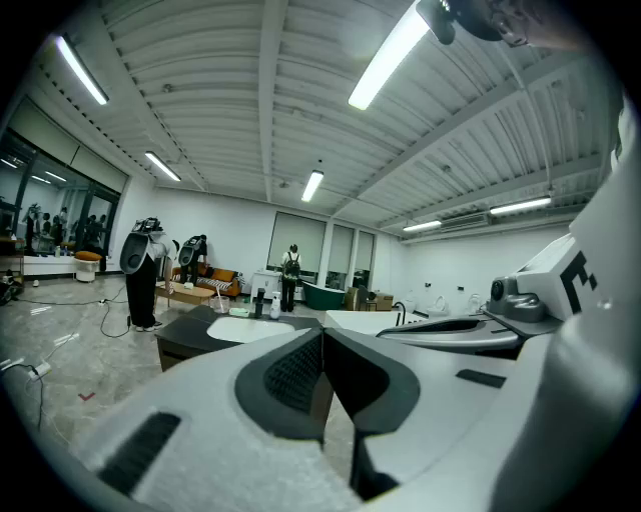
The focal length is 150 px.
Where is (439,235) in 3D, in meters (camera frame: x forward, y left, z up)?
(4.056, -3.750, 0.637)

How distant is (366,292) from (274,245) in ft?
9.571

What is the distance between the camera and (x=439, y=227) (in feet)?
13.345

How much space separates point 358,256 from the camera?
5.183m

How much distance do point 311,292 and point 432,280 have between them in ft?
13.128

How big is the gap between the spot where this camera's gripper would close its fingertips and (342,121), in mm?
2274

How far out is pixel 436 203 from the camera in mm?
2978

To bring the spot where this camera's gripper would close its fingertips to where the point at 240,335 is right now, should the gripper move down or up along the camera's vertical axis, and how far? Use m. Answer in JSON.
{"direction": "down", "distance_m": 0.326}

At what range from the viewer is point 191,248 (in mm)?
2847

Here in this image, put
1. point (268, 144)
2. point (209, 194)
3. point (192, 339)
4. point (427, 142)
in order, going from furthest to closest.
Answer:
point (209, 194) > point (268, 144) > point (427, 142) > point (192, 339)

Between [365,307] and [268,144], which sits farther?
[365,307]

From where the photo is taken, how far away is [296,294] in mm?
4230

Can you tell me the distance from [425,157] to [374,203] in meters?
1.931

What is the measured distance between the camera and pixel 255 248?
4170 millimetres

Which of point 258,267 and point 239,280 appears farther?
point 258,267

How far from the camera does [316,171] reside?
225.3 centimetres

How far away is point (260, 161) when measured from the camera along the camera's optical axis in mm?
2548

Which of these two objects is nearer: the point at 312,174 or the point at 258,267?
the point at 312,174

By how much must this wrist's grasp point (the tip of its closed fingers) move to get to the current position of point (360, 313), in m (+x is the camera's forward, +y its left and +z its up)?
(2.039, -0.583, -0.820)

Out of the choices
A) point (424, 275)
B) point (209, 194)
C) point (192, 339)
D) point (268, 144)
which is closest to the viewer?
point (192, 339)

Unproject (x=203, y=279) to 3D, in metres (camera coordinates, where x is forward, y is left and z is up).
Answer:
(3.118, 2.833, -0.584)

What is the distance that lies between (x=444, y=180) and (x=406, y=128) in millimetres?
1400

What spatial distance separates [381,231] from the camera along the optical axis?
5.303 meters

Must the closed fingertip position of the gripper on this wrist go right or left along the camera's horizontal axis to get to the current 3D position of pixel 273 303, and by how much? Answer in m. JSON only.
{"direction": "left", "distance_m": 0.303}

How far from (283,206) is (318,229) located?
132.0cm

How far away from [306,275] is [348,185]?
287.6 centimetres

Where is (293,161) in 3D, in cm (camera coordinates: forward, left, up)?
(248.7, 48.8, 172.8)
